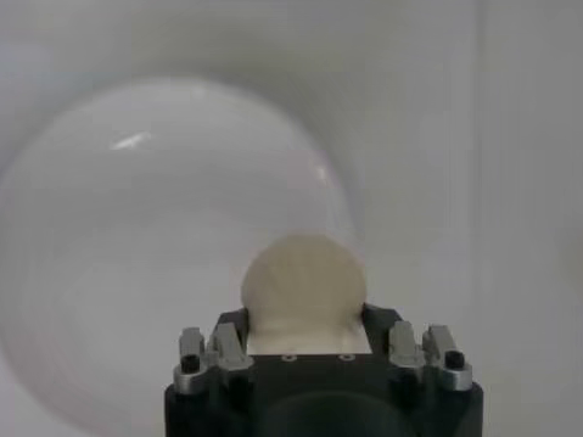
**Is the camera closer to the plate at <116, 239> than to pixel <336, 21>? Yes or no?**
yes

